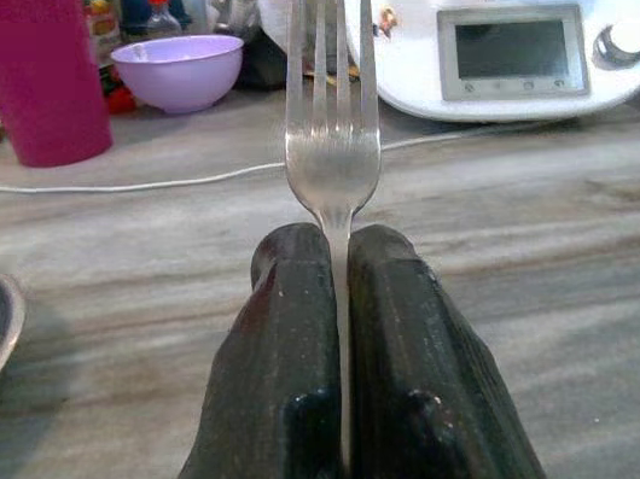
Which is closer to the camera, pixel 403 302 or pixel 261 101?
pixel 403 302

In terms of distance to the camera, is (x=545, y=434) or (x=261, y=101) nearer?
(x=545, y=434)

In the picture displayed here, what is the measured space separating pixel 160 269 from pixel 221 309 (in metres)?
0.06

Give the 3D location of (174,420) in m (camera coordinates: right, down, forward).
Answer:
(-0.057, 0.071, 0.192)

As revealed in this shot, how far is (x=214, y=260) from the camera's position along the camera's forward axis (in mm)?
286

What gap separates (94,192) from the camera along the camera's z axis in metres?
0.37

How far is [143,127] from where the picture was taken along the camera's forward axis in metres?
0.50

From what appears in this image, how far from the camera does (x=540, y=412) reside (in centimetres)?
18.7

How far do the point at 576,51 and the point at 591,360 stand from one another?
12.00 inches

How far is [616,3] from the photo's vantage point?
0.41 m

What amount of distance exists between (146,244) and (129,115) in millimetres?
286

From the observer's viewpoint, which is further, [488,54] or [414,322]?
[488,54]

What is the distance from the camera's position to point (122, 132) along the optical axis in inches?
19.29

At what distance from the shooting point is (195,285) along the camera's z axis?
26.5 cm

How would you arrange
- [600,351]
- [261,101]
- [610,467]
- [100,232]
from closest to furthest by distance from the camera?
[610,467]
[600,351]
[100,232]
[261,101]

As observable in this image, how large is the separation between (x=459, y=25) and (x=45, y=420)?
406 mm

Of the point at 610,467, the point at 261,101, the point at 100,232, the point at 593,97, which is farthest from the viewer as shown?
the point at 261,101

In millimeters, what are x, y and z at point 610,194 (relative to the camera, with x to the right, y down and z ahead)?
(190, -29, 324)

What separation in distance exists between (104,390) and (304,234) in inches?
6.16

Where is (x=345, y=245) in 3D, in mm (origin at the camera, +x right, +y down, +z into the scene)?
(6, 1, 110)

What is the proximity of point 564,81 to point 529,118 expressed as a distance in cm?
4.1

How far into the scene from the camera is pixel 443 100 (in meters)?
0.41

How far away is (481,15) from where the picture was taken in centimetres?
41.5
